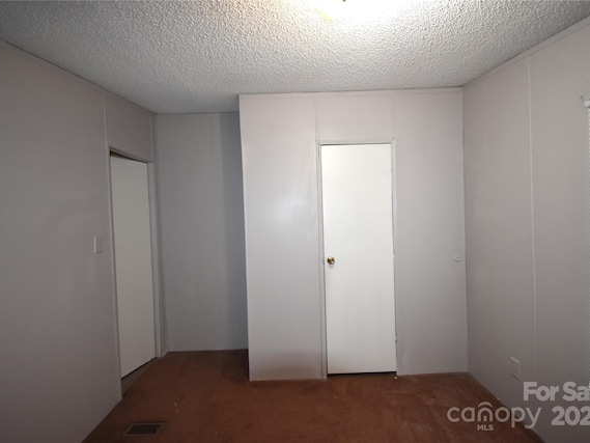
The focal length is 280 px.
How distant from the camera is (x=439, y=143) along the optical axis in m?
2.52

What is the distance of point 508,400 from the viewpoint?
2075mm

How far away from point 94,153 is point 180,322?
75.8 inches

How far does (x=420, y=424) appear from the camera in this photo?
6.50 ft

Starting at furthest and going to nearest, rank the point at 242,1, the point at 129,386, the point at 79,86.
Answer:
the point at 129,386, the point at 79,86, the point at 242,1

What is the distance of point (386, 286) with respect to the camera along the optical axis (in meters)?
2.55

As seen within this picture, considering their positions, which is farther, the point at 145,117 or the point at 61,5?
the point at 145,117

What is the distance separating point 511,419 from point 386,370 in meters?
0.91

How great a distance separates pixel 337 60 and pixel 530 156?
143 cm

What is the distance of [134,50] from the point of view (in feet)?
5.78

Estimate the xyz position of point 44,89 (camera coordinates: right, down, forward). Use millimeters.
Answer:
(-1573, -827, 1802)

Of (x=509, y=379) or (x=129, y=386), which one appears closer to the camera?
(x=509, y=379)

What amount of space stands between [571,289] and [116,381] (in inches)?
129

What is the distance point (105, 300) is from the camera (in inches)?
88.3

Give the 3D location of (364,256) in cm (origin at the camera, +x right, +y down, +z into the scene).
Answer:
(63, 32, 255)

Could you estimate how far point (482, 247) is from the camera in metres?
2.32

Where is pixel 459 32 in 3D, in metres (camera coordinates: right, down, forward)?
(0.97, -1.11, 1.65)

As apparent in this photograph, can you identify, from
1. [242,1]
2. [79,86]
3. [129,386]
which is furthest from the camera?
[129,386]

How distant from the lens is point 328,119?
254 cm

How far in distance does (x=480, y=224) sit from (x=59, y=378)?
323cm

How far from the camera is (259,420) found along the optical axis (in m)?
2.08

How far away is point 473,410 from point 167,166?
140 inches

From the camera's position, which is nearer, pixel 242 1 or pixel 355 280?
pixel 242 1
